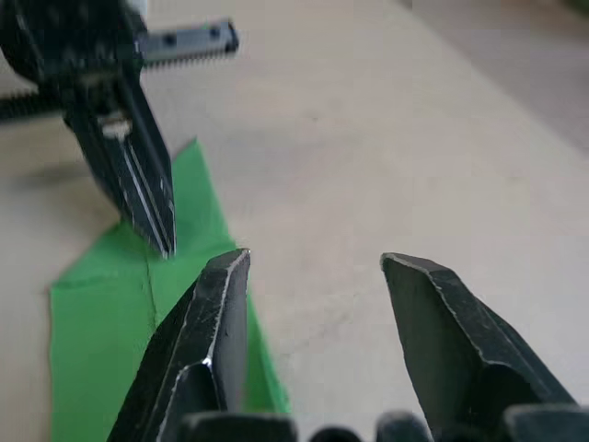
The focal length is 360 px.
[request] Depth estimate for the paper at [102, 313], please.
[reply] Its depth is about 0.125 meters.
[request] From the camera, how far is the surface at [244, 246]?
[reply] That's 0.146 meters.
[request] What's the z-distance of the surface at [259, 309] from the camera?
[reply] Approximately 0.133 meters.
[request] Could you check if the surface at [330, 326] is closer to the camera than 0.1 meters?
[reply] no
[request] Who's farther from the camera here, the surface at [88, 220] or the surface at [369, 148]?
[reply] The farther one is the surface at [369, 148].
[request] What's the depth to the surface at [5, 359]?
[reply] I'd say 0.114 meters.
